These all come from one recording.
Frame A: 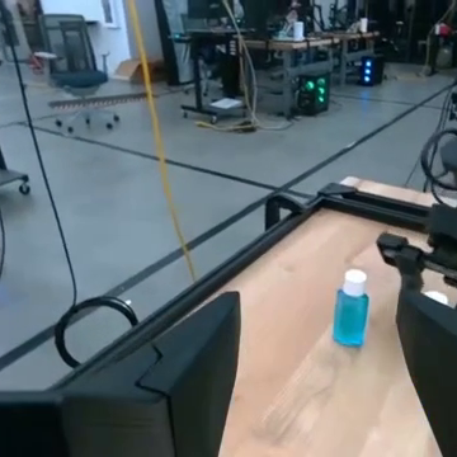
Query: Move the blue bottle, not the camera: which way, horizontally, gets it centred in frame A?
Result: left
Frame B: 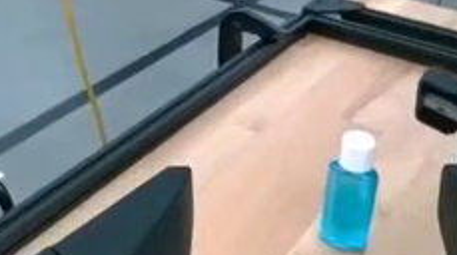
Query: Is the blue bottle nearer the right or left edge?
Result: right
